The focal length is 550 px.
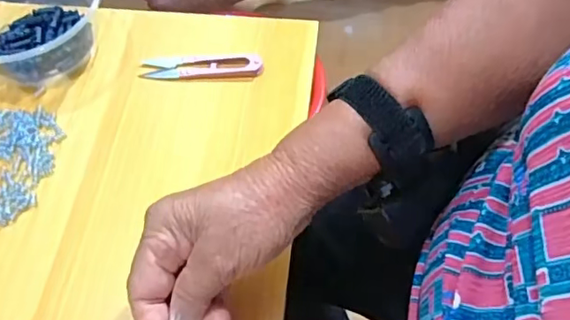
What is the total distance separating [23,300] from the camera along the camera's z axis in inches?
14.67

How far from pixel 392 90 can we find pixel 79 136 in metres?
0.258

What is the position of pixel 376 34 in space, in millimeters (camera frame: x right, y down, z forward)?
(196, -270, 1191)

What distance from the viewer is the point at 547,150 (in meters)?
0.224

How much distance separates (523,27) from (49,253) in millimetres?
337

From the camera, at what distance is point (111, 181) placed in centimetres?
42.1

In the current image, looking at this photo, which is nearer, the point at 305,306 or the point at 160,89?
the point at 160,89

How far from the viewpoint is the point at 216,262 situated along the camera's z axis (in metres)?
0.297

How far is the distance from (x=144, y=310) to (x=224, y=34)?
0.850 feet

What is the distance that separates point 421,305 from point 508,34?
169 millimetres

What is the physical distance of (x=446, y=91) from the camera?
0.304m

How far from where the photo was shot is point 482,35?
0.972 ft

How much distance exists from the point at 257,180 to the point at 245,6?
0.932 m

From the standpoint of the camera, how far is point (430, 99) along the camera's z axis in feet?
1.007

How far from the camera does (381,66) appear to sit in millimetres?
316

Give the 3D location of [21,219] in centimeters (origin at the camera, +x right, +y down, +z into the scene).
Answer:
(-19.2, 4.3, 40.4)

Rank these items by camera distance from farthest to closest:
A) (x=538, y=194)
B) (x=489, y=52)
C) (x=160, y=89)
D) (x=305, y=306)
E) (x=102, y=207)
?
(x=305, y=306) → (x=160, y=89) → (x=102, y=207) → (x=489, y=52) → (x=538, y=194)

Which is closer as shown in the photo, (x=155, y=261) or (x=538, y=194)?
(x=538, y=194)

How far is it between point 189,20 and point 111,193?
17.4cm

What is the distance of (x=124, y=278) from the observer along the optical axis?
378 mm

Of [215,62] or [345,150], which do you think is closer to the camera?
[345,150]

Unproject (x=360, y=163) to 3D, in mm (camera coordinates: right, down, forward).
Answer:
(42, 2, 307)

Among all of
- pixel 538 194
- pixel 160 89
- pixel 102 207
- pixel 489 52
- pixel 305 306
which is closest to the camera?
pixel 538 194
